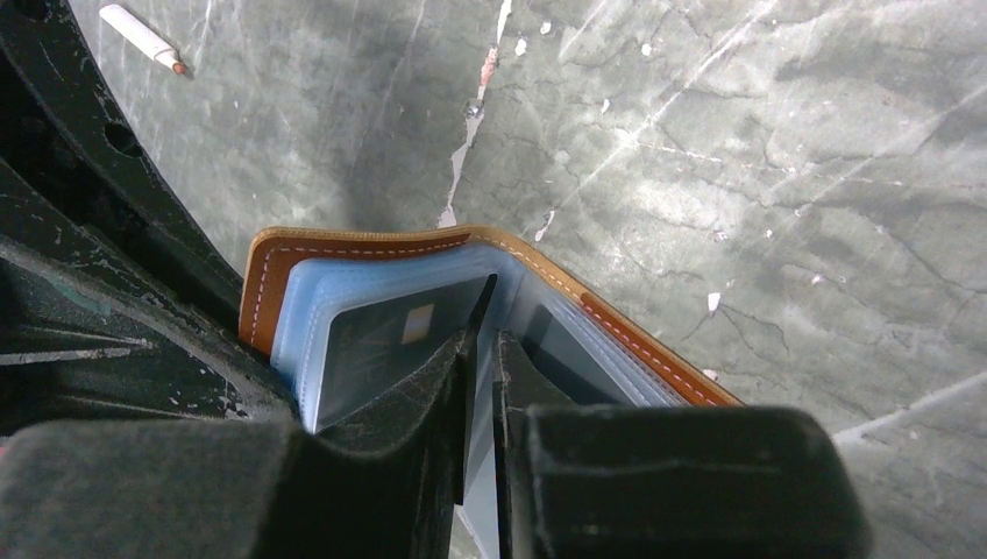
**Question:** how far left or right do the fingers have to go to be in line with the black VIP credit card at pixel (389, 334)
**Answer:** Left: 23 mm

